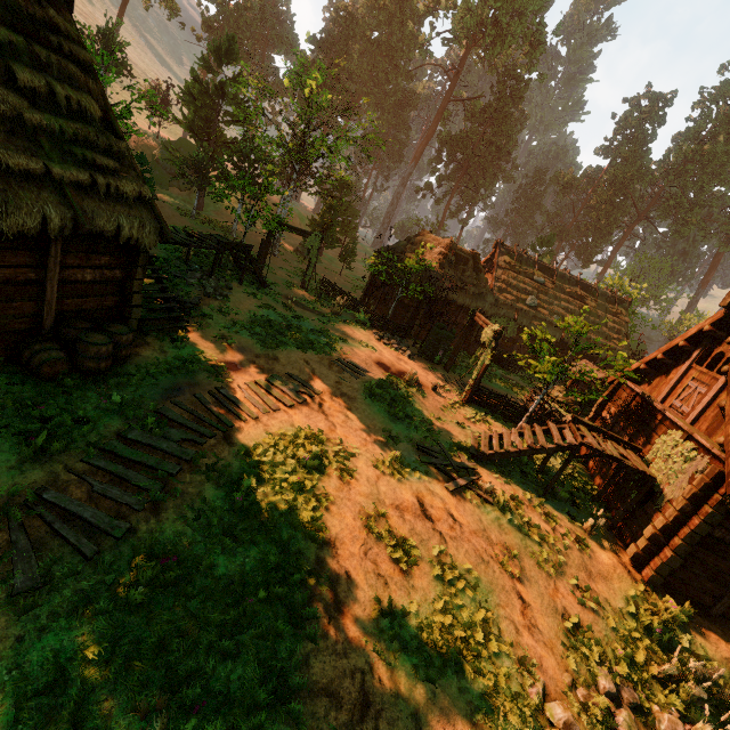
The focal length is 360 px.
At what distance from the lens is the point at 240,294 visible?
16859 mm

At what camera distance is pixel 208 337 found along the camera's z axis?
12570mm

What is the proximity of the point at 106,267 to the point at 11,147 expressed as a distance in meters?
2.78

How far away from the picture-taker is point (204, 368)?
1077 centimetres

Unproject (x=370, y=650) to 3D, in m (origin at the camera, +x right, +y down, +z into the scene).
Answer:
(0.08, 4.54, 5.80)

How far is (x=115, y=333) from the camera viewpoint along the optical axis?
350 inches

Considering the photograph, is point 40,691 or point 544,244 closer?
point 40,691

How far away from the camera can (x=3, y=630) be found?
418 cm

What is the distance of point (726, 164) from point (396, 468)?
6774cm

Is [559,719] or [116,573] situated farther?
[559,719]

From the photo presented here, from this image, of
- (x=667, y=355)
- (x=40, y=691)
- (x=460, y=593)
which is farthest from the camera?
(x=667, y=355)

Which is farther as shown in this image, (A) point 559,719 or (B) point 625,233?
(B) point 625,233

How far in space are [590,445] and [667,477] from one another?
2.22 metres

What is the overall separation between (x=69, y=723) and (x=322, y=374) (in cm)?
989

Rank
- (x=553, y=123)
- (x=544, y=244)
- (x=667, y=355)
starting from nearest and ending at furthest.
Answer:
1. (x=667, y=355)
2. (x=544, y=244)
3. (x=553, y=123)

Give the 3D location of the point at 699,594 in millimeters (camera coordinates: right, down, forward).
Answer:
(8806, 6046, 9602)

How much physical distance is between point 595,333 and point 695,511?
22.4 meters

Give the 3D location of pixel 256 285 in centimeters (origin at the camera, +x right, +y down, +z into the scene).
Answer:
(-587, -427, 1966)

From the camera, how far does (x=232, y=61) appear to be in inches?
1196

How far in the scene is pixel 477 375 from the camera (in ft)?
53.2

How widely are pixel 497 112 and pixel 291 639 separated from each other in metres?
67.0

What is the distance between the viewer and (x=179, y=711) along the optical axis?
14.1 ft

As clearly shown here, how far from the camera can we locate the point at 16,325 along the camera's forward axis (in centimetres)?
770
